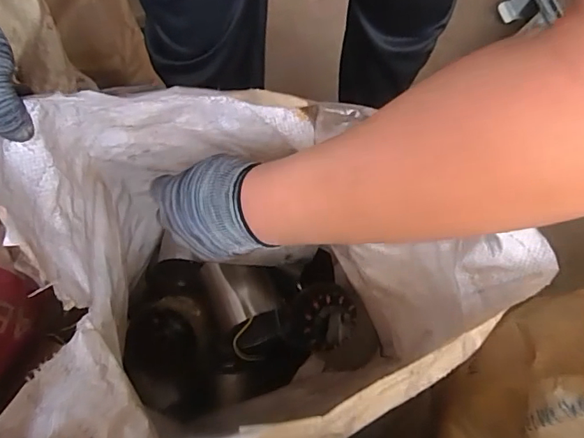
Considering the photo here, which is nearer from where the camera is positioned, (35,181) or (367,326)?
(35,181)

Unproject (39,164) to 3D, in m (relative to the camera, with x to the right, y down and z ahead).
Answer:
(-0.208, -0.045, 0.382)

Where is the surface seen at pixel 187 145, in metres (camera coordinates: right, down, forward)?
(-0.112, -0.078, 0.511)

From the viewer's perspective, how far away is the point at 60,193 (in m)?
0.417

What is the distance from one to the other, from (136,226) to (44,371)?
0.283 meters

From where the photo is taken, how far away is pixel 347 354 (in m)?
0.681

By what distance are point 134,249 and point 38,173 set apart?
292 mm

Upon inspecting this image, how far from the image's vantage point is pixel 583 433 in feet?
1.483

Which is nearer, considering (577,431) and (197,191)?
(197,191)

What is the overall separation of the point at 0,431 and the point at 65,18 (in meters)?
0.702

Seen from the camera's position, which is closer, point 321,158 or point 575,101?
point 575,101

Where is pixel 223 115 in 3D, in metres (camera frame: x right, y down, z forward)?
(-0.065, -0.096, 0.451)

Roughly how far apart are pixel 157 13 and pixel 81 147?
0.242m

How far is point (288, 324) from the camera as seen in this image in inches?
25.45

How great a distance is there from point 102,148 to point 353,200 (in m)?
0.302

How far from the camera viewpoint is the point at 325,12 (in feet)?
4.878

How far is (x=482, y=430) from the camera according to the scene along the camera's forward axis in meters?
0.633

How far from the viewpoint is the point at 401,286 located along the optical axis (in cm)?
54.0

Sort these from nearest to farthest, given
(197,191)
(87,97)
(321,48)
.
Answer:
(87,97)
(197,191)
(321,48)

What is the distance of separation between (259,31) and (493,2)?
1007mm

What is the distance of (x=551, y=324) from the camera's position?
560mm

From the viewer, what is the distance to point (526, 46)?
20.2 cm

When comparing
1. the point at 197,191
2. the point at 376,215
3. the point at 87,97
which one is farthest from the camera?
the point at 197,191
